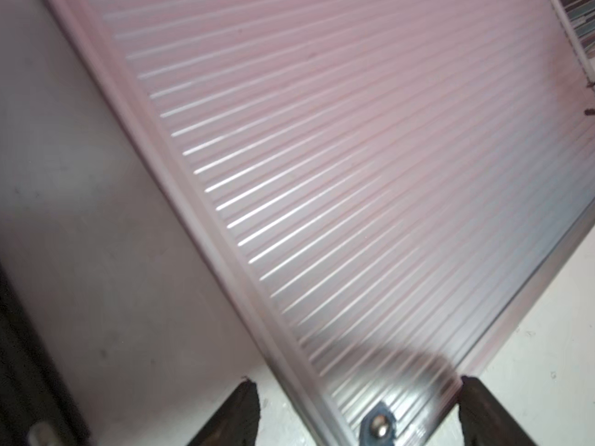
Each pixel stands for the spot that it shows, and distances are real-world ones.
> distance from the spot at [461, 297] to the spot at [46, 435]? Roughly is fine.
5 in
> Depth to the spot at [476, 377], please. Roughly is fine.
3 in
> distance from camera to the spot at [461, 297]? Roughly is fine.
4 in
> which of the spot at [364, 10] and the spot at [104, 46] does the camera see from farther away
the spot at [364, 10]
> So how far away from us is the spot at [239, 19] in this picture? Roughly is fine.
3 in
